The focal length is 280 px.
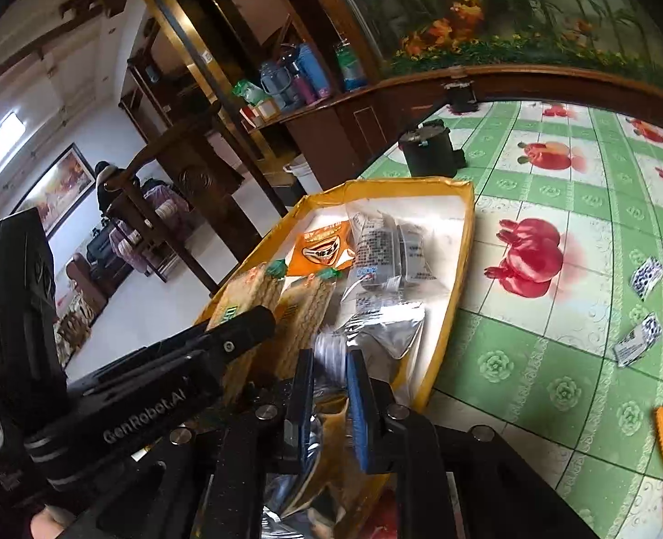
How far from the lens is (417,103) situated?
3.665 ft

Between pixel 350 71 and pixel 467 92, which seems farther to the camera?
pixel 350 71

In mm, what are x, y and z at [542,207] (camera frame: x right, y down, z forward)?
(196, -61, 203)

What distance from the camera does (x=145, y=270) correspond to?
2791 mm

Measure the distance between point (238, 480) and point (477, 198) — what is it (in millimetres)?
290

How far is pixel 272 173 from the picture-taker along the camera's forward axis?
2.130 metres

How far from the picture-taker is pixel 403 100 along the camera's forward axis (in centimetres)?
114.8

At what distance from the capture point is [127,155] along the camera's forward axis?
350.0cm

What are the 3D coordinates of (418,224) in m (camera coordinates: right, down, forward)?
(0.081, -0.043, 0.251)

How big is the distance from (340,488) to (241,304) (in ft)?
0.373

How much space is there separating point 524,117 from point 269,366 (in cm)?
51.5

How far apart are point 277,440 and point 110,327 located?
366.6 centimetres

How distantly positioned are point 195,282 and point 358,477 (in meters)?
2.428

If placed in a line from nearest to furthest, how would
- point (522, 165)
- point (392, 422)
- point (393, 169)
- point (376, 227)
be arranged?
1. point (392, 422)
2. point (376, 227)
3. point (522, 165)
4. point (393, 169)

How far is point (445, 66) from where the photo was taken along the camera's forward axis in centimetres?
90.7

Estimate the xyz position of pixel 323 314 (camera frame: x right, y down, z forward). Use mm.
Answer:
(-6, 31, 194)

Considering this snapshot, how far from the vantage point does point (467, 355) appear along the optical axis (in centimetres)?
15.4

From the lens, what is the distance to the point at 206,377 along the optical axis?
0.278 feet

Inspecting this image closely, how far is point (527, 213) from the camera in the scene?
0.681ft

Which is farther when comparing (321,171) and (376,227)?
(321,171)

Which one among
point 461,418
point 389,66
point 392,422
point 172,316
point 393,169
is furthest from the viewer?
point 172,316

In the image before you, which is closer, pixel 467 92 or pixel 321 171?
pixel 467 92

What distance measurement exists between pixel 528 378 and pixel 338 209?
0.786 ft
